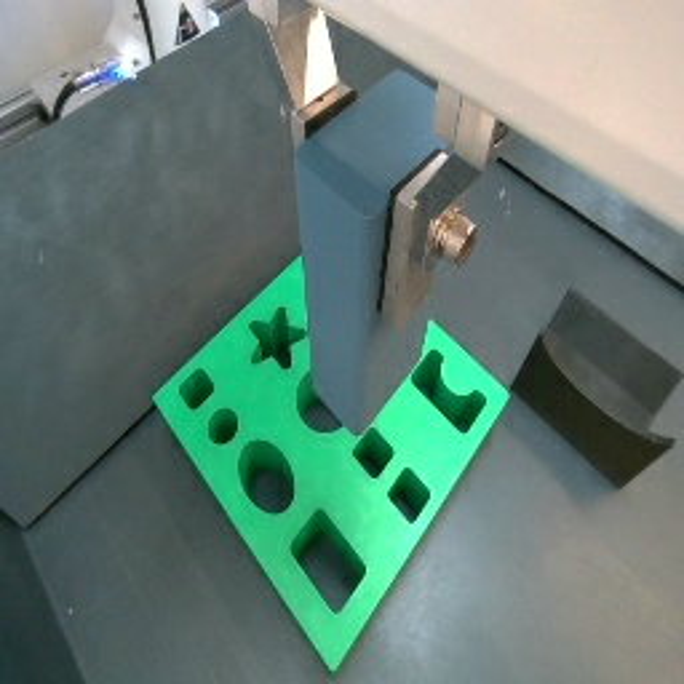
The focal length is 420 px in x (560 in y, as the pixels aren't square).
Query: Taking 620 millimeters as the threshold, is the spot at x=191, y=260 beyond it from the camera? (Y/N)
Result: N
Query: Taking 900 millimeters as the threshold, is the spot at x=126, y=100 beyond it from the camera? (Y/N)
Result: N
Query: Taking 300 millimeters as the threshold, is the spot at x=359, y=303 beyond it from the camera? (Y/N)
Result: N
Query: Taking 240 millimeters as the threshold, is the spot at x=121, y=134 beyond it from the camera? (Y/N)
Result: Y
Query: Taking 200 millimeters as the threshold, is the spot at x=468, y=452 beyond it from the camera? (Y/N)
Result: Y
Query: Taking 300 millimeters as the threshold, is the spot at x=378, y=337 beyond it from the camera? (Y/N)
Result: N
